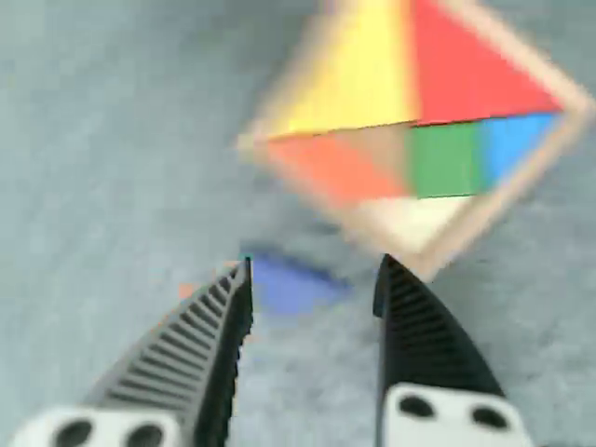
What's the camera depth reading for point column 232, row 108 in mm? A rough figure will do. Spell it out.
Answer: two hundred fourteen millimetres
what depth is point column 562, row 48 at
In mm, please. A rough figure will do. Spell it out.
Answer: one hundred eighty-nine millimetres
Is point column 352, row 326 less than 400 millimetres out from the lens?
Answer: yes
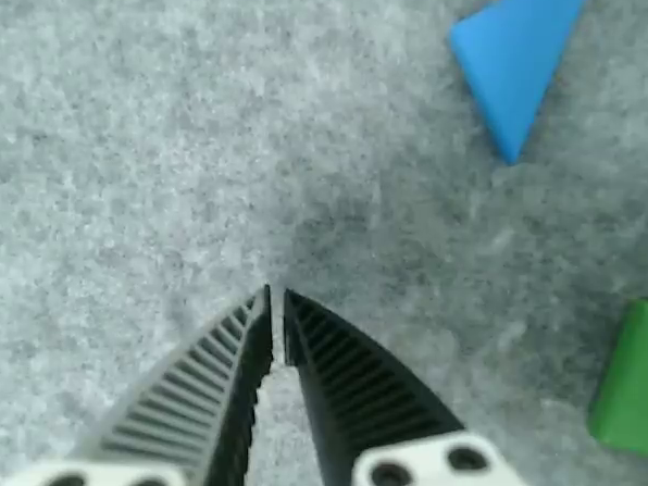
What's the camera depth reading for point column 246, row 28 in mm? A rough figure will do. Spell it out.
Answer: one hundred twenty-three millimetres
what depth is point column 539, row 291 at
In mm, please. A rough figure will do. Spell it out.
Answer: one hundred twenty-two millimetres
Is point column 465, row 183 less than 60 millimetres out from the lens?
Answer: no
